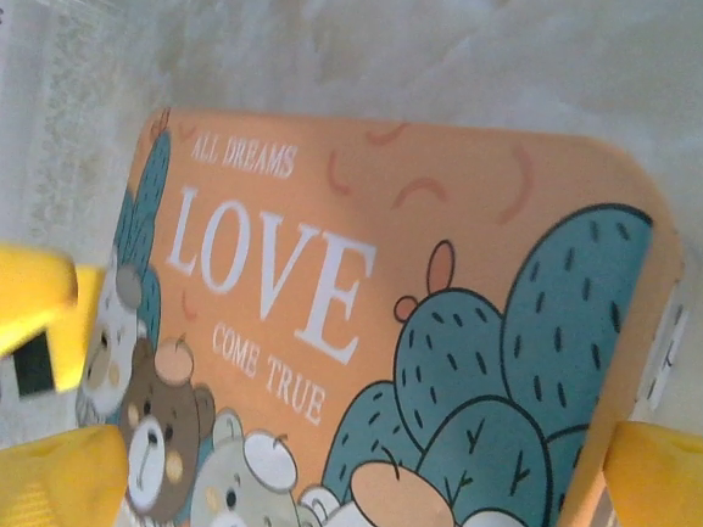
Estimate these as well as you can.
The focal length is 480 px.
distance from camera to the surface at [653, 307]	2.9 in
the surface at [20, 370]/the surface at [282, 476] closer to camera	the surface at [282, 476]
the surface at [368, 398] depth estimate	3.6 in
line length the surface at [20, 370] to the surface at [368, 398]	7.1 in
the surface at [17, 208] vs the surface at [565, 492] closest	the surface at [565, 492]
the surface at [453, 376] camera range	3.3 in
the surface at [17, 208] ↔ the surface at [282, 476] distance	27.1 in
